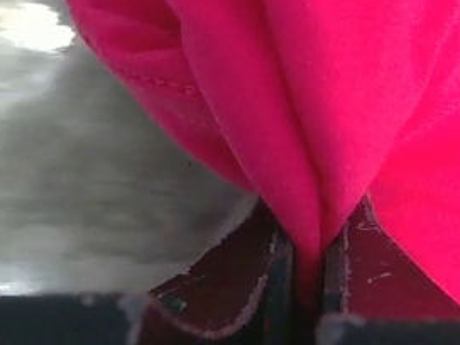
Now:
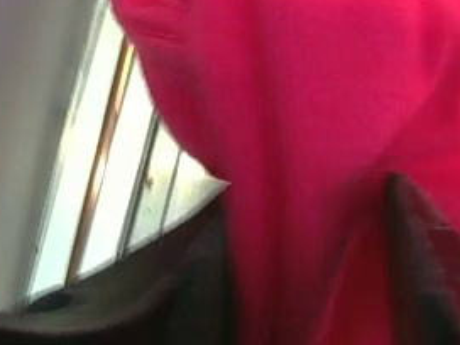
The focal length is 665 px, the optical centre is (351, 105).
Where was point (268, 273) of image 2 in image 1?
moved
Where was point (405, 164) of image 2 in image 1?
moved
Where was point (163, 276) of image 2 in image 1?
on the gripper
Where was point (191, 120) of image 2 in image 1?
moved
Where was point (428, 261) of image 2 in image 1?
on the gripper
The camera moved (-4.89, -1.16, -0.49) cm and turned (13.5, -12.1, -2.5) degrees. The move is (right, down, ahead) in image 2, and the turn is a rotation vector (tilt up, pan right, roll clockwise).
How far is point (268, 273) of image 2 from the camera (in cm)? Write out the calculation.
Same point in image 1: it moved, so can't triangulate
Depth ~ 13.1 cm
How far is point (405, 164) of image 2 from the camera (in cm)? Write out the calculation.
Same point in image 1: it moved, so can't triangulate
Depth ~ 14.7 cm
